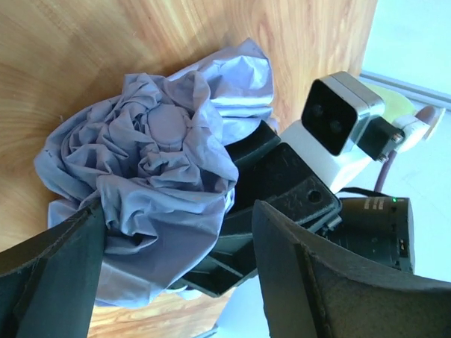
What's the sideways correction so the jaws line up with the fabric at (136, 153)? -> 2.0 centimeters left
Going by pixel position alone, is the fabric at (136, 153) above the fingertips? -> yes
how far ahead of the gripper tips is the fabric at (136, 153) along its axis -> 1.9 centimeters
